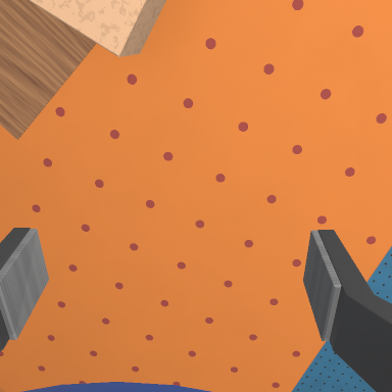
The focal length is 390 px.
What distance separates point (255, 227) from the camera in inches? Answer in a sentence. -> In camera coordinates, point (255, 227) has a depth of 13.1 inches.
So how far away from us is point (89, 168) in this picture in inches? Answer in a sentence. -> The depth of point (89, 168) is 13.0 inches.
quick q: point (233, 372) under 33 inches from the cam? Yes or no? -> Yes.
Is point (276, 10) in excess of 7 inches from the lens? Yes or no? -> Yes.
